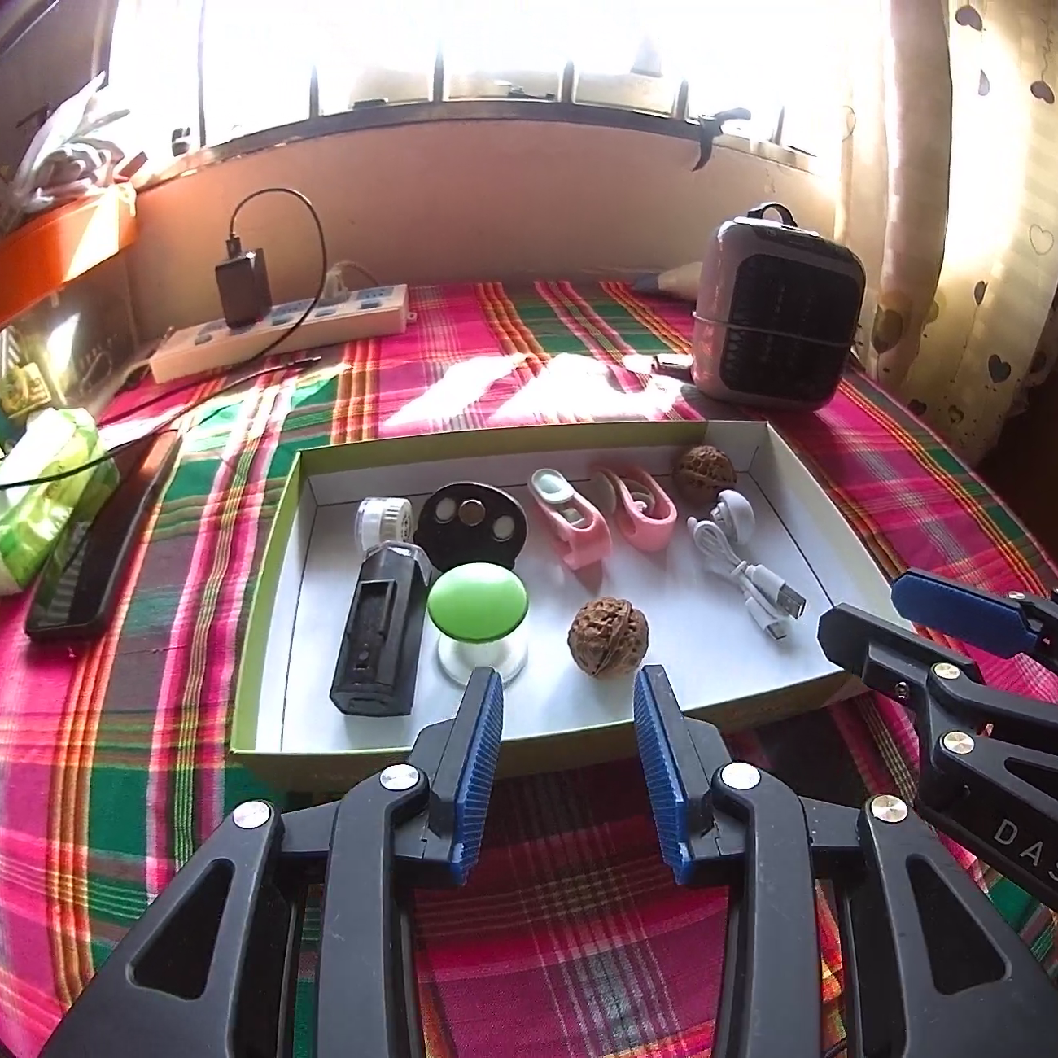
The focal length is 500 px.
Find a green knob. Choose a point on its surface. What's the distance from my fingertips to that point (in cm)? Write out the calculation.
Where the fingertips would meet: pixel (566, 683), depth: about 13.1 cm
Green knob: pixel (478, 601), depth: about 16.4 cm
Forward = object depth - fingertip depth = 16.4 - 13.1 = 3.3 cm
Right of the fingertips: about -2.9 cm
Down from the fingertips: about -1.9 cm
Distance = sqrt(forward^2 + right^2 + down^2) = sqrt(3.3^2 + (-2.9)^2 + (-1.9)^2) = 4.8 cm
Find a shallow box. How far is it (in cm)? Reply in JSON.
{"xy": [732, 674], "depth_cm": 18.7}
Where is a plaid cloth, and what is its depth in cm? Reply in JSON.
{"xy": [578, 968], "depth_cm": 11.2}
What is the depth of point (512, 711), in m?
0.170
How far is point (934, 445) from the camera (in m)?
0.349
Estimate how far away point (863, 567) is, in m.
0.191
